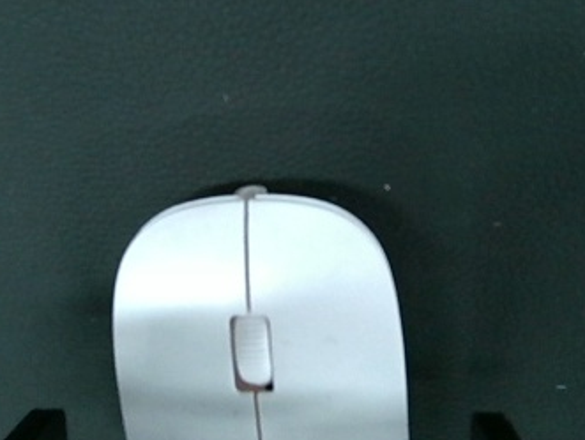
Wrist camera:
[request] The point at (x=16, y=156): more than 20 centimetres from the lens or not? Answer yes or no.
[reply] No.
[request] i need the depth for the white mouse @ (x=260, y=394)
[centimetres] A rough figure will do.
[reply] 13 centimetres.
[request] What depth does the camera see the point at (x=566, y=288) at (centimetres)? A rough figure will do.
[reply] 14 centimetres.
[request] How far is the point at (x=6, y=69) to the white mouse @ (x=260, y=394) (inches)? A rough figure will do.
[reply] 3 inches.
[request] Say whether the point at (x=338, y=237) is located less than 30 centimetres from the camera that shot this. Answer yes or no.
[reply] Yes.
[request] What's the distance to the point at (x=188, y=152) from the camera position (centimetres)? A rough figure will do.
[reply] 14 centimetres.
